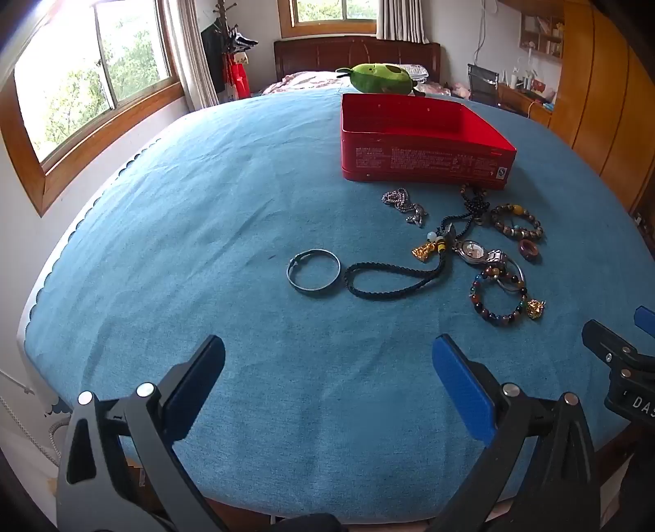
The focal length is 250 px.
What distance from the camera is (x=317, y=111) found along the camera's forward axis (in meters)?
0.511

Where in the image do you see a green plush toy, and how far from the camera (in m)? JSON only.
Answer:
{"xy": [381, 77], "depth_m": 0.535}

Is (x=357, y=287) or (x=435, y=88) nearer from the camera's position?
(x=357, y=287)

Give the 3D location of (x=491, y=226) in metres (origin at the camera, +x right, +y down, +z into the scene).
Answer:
(0.195, -0.052, 0.253)

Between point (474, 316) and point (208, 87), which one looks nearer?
point (474, 316)

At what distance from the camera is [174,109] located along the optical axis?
1.360 meters

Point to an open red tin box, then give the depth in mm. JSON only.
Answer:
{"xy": [422, 159], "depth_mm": 278}

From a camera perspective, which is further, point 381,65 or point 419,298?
point 381,65

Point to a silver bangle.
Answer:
(314, 271)

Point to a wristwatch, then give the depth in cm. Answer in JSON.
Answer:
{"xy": [475, 250], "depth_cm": 22.5}

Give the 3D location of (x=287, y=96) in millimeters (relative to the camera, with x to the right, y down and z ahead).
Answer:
(-128, -543, 648)

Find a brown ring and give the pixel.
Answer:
(528, 249)

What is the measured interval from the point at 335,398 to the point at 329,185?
0.243 meters

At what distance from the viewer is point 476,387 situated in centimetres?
6.7

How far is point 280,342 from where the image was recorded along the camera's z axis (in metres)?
0.188

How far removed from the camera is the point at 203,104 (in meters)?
1.519

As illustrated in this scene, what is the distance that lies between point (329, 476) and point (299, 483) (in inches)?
0.85

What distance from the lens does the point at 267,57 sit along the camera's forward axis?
6.503 feet

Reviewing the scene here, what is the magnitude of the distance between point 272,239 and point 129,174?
0.486m

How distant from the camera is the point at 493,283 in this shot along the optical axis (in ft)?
0.680

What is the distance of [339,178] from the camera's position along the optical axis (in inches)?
12.37

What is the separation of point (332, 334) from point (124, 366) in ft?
0.677

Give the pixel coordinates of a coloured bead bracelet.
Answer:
[498,300]
